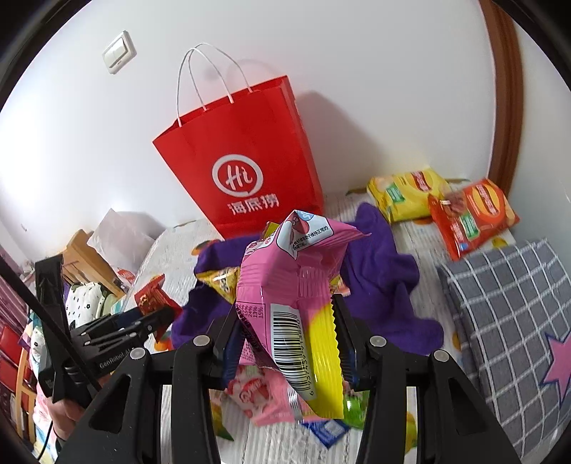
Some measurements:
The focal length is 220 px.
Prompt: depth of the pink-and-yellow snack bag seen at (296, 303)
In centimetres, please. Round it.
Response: The pink-and-yellow snack bag seen at (296, 303) sits about 9 centimetres away.

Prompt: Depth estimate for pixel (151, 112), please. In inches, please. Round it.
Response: The camera is 14 inches from pixel (151, 112).

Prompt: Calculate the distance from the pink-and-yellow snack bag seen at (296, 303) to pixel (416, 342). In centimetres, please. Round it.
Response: About 20 centimetres apart.

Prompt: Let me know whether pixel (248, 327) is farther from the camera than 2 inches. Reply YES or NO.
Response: YES.

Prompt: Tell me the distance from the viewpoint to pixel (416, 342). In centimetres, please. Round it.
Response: Pixel (416, 342) sits about 20 centimetres away.

